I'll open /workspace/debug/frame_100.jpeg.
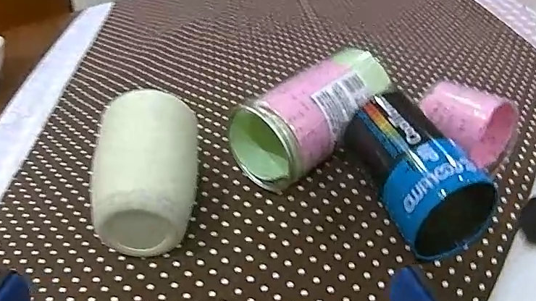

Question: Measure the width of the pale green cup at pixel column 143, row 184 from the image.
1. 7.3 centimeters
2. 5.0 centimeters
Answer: 1

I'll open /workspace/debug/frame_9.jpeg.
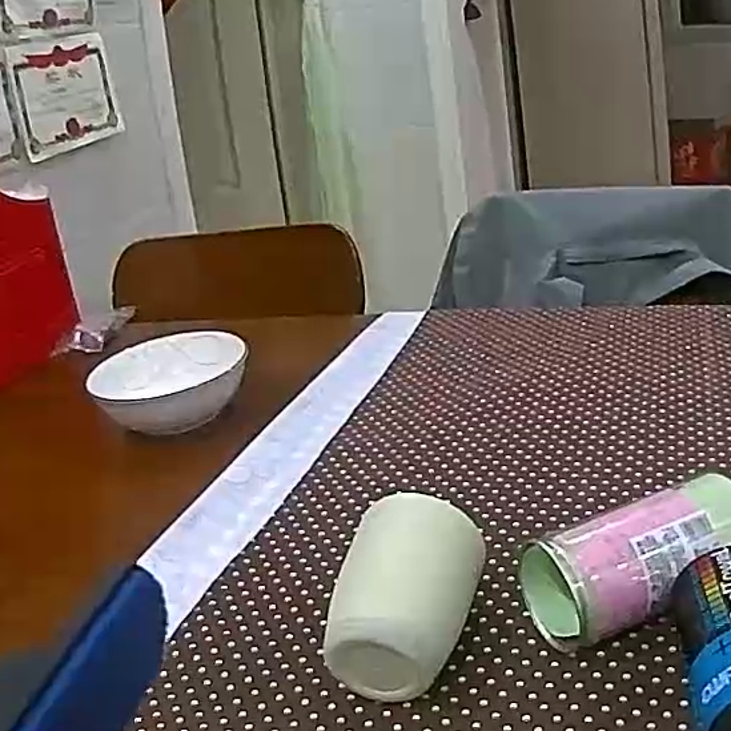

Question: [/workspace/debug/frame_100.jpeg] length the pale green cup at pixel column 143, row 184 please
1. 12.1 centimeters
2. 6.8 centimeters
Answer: 1

